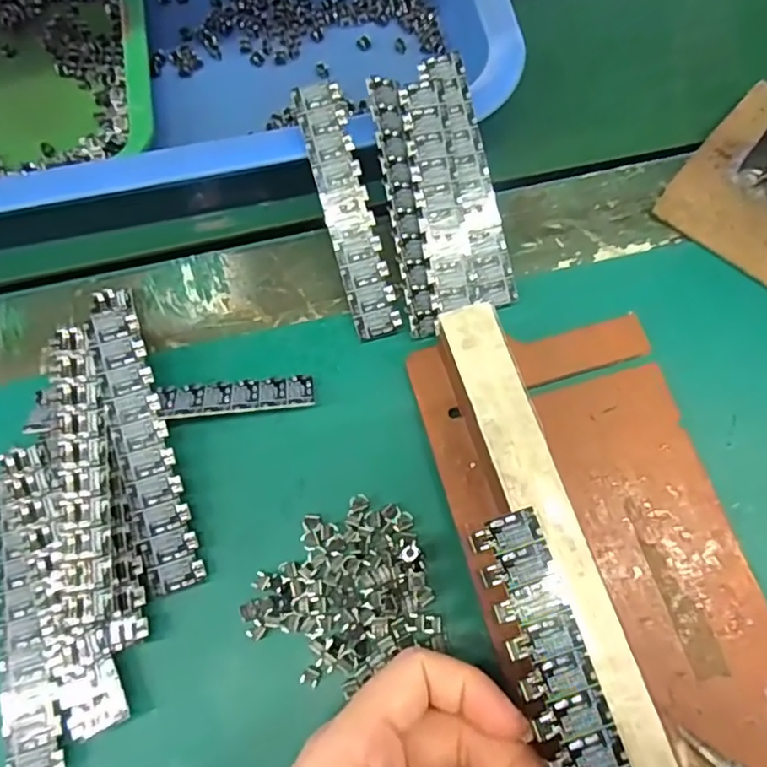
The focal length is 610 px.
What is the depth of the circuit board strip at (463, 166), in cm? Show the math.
Endpoints: (427, 59), (481, 302)
True size ≈ 10.7 cm
Size in the image = √((481 - 427)² + (302 - 59)²) = 249 px
Depth = focal length × true size / size in the image = 610 × 10.7 / 249 = 26.2 cm
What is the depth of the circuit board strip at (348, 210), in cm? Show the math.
Endpoints: (314, 82), (382, 337)
True size ≈ 11.2 cm
Size in the image = √((382 - 314)² + (337 - 82)²) = 264 px
Depth = focal length × true size / size in the image = 610 × 11.2 / 264 = 25.9 cm
